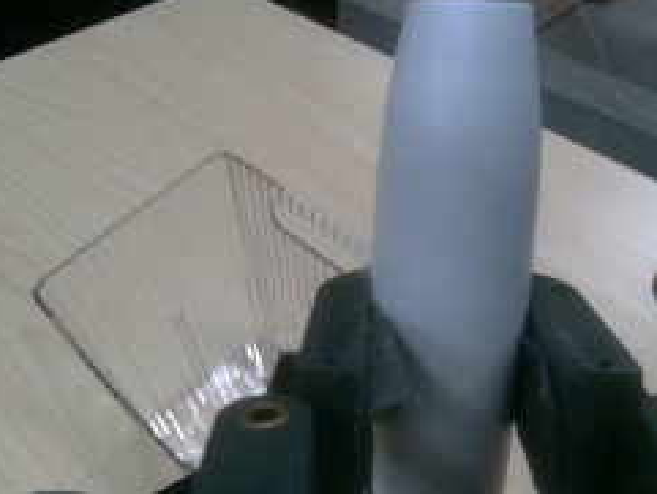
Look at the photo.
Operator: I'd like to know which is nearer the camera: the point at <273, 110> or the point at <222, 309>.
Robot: the point at <222, 309>
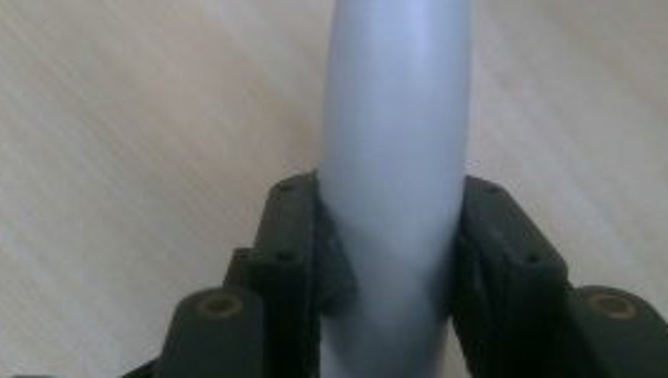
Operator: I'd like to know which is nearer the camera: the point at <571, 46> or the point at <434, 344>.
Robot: the point at <434, 344>
